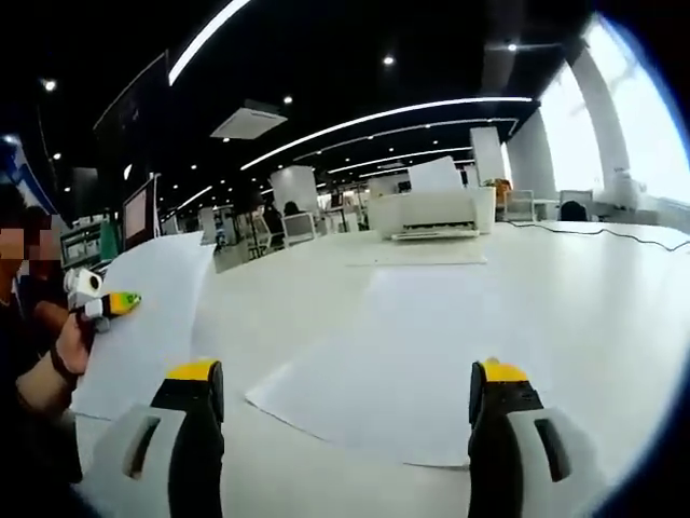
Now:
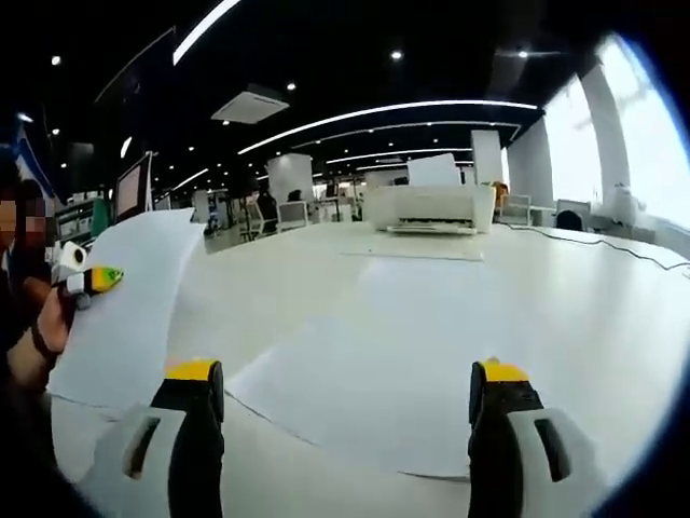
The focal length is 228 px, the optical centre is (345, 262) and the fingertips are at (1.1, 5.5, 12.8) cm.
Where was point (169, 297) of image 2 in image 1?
[187, 317]
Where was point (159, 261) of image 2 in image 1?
[174, 284]
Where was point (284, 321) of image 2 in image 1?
[296, 335]
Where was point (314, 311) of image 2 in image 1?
[324, 324]
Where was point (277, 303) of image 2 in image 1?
[289, 319]
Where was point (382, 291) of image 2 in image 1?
[388, 301]
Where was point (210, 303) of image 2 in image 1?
[224, 322]
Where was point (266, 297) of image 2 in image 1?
[278, 313]
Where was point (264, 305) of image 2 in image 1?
[277, 321]
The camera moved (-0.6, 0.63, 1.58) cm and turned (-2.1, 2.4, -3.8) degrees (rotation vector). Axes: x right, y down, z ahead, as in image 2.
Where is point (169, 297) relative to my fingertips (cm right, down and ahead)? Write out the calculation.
Same point in image 1: (187, 317)
Lens distortion: too large to triangulate
Depth by eye: about 17.1 cm
Right of the camera: about -17.1 cm
Down from the camera: about 3.4 cm
Offset = (right, down, depth) - fingertips = (-17.1, 3.4, 17.1) - (1.1, 5.5, 12.8) = (-18.2, -2.1, 4.3) cm
Would closing now pinch that exact spot? no
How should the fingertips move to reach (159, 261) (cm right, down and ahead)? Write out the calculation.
Same point in image 1: (174, 284)
Lens distortion: too large to triangulate
Depth by eye: about 19.5 cm
Right of the camera: about -21.3 cm
Down from the camera: about -0.1 cm
Offset = (right, down, depth) - fingertips = (-21.3, -0.1, 19.5) - (1.1, 5.5, 12.8) = (-22.4, -5.6, 6.7) cm
Would closing now pinch that exact spot? no
